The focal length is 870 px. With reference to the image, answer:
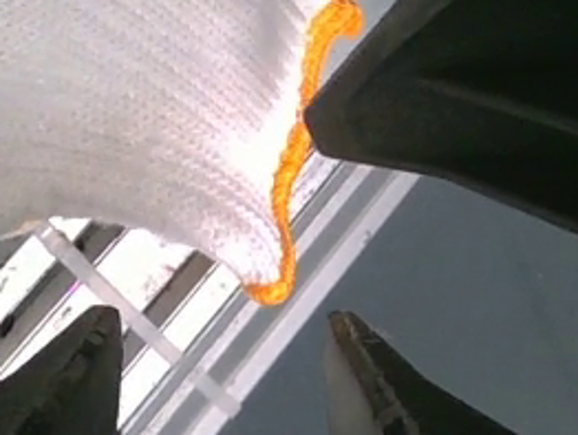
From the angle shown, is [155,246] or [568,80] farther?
[155,246]

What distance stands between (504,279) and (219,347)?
133 mm

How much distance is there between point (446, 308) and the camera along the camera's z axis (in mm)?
306

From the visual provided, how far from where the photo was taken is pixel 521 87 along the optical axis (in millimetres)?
135

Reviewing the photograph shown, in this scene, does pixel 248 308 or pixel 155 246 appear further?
pixel 248 308

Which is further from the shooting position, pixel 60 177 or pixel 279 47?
pixel 279 47

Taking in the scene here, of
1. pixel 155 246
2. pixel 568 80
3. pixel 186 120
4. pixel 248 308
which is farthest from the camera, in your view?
pixel 248 308

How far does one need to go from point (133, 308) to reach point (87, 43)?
7.9 centimetres

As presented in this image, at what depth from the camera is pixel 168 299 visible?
0.727 feet

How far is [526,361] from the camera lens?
1.174 ft

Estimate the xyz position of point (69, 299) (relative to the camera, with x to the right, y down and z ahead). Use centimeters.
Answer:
(-5.2, 1.9, 20.1)

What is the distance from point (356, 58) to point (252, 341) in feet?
0.384

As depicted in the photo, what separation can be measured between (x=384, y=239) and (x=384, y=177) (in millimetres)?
21

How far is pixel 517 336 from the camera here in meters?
0.346

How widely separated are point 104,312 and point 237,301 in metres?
0.101

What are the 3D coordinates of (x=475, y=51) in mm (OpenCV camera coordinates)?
(29, -26, 138)

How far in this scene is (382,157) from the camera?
0.545ft

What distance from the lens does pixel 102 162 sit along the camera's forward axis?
165 millimetres

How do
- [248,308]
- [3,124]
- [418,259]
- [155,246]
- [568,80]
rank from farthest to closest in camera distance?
[418,259] > [248,308] > [155,246] > [3,124] > [568,80]

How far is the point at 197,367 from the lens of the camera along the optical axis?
0.767 feet

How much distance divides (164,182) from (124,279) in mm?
48

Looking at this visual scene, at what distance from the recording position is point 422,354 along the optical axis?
0.305m

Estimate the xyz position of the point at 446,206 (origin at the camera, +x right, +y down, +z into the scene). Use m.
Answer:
(0.051, -0.004, 0.289)
